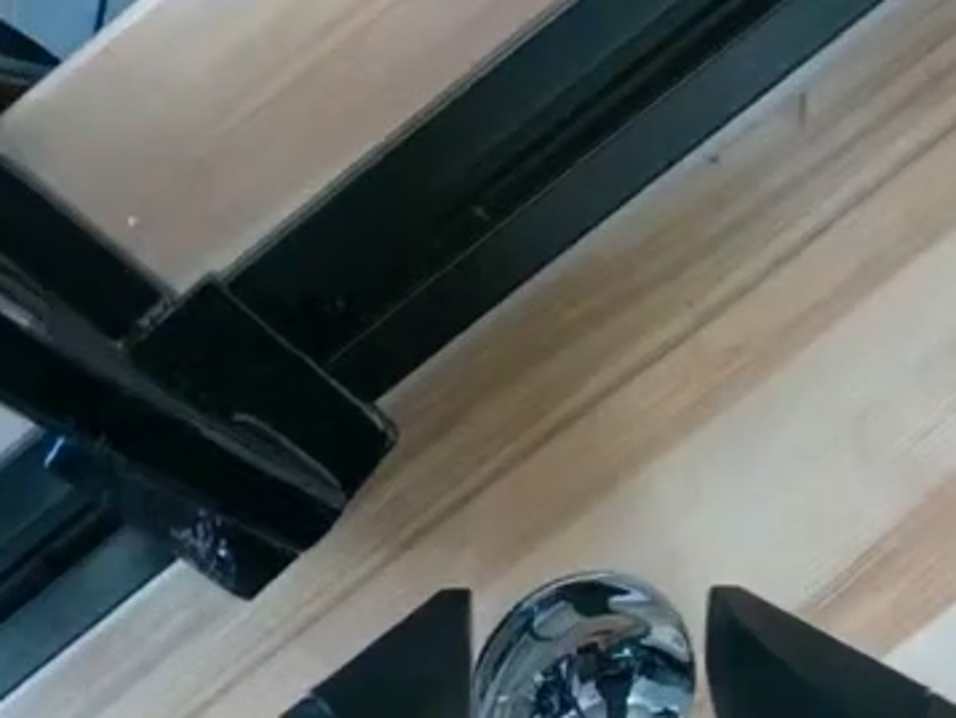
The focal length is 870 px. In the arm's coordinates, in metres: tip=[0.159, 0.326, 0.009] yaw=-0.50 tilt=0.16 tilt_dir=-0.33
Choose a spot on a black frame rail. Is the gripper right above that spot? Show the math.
Black frame rail: pixel (463, 180)
Where the gripper would land: (578, 593)
Error right in the image: about -0.016 m
Error up in the image: about 0.054 m
Image right, in the arm's axes = (cos(yaw), sin(yaw)) = (cos(-0.50), sin(-0.50)) = (0.878, -0.479)
Image up, in the arm's axes = (-sin(yaw), cos(yaw)) = (0.479, 0.878)
Move = error right * image right + error up * image up = -0.016 * (0.878, -0.479) + 0.054 * (0.479, 0.878) = (0.012, 0.055) m
Target = tip + move = (0.159, 0.326) + (0.012, 0.055) = (0.171, 0.381) m
Length of the move = sqrt(0.012^2 + 0.055^2) = 0.056 m
Lined up (within 0.02 m)? 0.056 >= 0.02, so no
